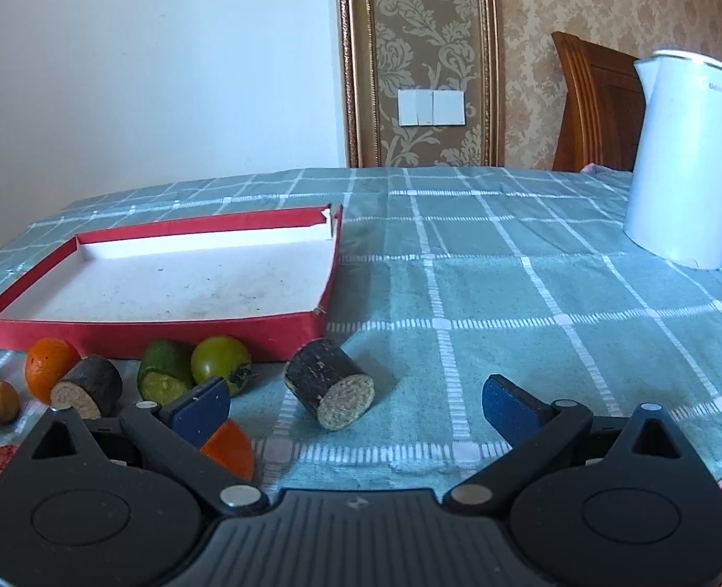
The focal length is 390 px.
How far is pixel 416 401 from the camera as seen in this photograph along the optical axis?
0.648 ft

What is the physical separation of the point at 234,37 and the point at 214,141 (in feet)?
0.863

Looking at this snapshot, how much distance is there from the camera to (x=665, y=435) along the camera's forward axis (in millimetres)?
64

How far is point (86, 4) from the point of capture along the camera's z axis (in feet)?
1.929

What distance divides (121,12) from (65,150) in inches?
15.02

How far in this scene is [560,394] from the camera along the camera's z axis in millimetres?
191

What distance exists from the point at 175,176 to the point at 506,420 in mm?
969

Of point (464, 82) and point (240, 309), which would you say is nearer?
point (240, 309)

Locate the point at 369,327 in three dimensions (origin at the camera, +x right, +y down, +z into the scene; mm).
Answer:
(5, 22, 259)

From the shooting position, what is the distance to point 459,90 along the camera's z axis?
2.776 ft

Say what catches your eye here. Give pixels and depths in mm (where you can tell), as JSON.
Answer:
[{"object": "orange", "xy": [229, 448], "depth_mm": 142}, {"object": "white kettle", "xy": [697, 161]}, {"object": "wooden headboard", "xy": [596, 103], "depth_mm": 862}, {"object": "dark cut stub", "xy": [331, 390], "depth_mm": 171}]

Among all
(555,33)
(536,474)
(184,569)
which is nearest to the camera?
(184,569)

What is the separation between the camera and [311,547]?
45 millimetres

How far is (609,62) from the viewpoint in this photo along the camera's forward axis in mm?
861

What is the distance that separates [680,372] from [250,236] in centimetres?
38.5

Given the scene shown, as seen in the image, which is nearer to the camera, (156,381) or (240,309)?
(156,381)

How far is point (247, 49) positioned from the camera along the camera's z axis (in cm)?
76.7

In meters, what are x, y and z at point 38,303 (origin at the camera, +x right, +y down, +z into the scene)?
(-0.326, 0.012, 0.299)
